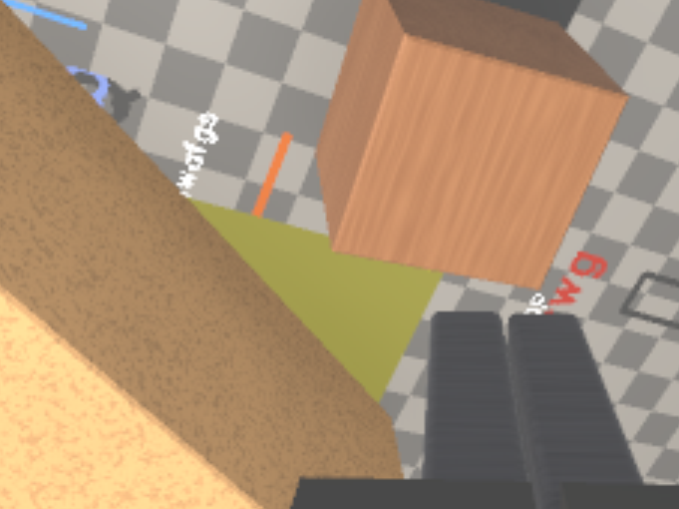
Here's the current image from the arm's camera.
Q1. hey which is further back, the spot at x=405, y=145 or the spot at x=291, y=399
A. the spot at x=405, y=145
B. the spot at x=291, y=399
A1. B

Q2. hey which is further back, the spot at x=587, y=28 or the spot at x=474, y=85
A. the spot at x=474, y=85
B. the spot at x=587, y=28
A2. B

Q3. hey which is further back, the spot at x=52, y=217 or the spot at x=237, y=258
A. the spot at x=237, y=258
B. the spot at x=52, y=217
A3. A

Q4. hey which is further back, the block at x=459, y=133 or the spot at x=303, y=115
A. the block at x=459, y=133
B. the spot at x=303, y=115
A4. B

